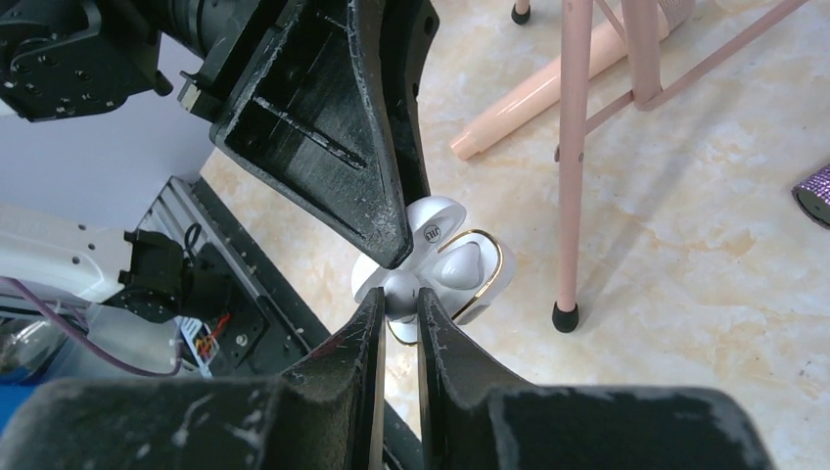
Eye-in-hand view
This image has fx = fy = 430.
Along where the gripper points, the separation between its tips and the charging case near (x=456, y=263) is 0.8 cm.
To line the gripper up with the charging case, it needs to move 1.8 cm right.
